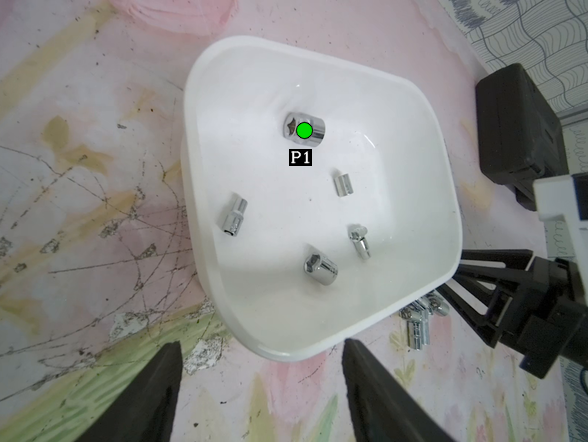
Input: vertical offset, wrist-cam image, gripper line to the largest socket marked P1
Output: Up: 5.4 centimeters
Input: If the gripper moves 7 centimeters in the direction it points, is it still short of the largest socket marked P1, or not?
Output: Yes
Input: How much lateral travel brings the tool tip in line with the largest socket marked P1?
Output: Right: 3.5 centimeters
